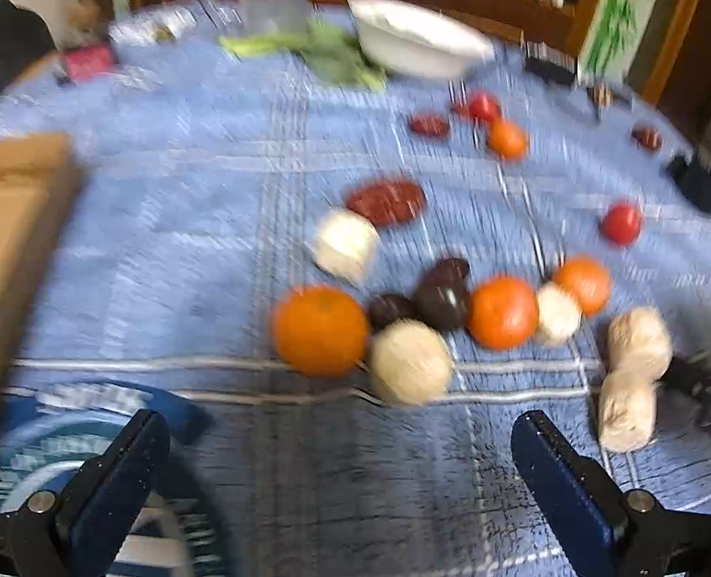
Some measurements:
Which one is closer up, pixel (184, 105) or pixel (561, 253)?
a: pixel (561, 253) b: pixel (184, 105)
a: pixel (561, 253)
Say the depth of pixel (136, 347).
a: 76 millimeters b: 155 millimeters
b: 155 millimeters
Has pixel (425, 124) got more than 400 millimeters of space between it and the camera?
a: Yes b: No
b: No
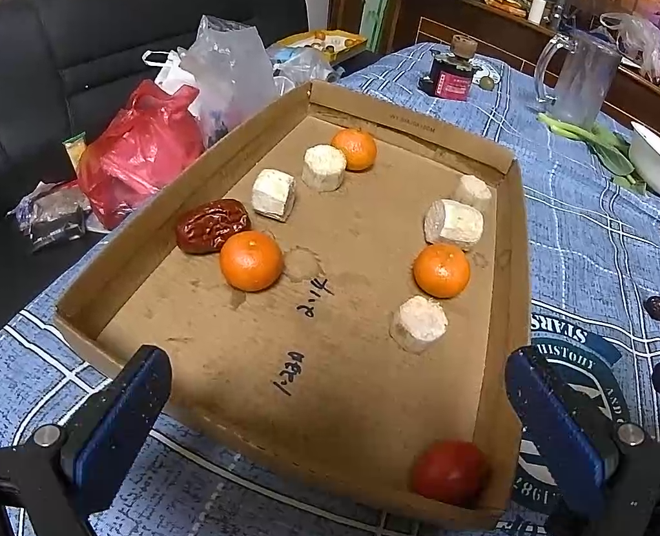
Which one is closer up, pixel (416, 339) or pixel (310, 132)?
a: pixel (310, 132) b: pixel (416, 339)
b: pixel (416, 339)
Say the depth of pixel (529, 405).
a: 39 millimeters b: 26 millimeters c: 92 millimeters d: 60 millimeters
c: 92 millimeters
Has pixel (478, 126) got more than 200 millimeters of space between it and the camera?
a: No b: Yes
b: Yes
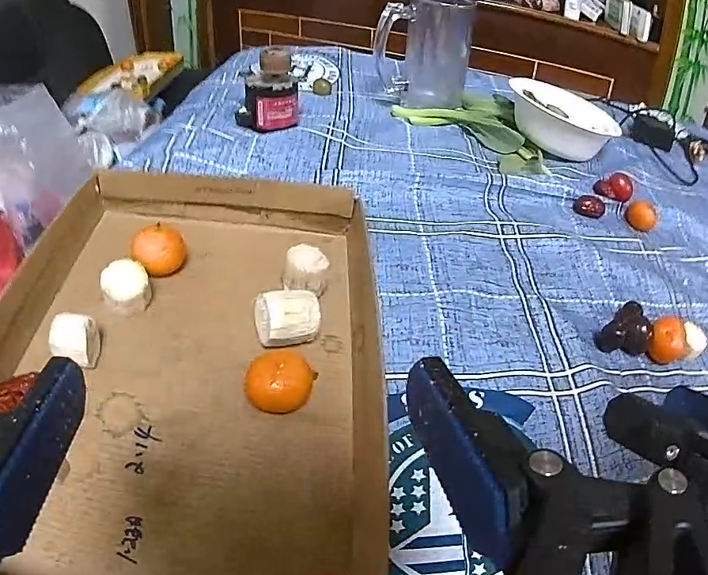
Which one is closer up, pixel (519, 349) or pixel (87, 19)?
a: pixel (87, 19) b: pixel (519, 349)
b: pixel (519, 349)
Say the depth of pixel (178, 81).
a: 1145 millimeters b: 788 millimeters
a: 1145 millimeters
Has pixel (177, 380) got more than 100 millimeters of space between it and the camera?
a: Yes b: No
a: Yes
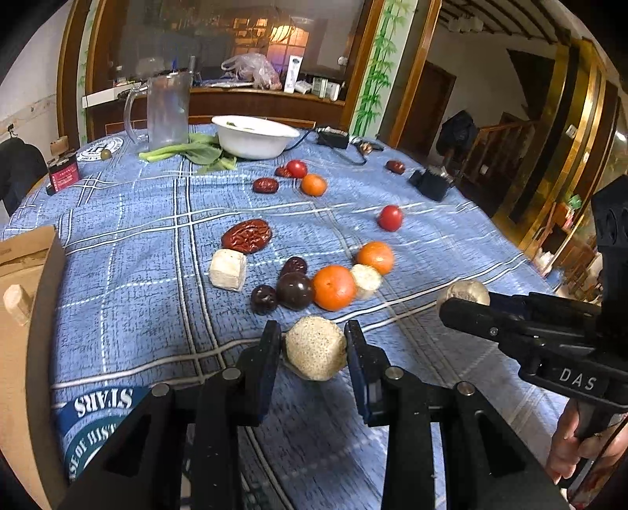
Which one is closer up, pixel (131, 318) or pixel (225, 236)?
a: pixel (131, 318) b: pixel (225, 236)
a: pixel (131, 318)
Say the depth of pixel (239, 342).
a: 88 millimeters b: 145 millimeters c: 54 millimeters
b: 145 millimeters
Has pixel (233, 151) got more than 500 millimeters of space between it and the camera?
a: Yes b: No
b: No
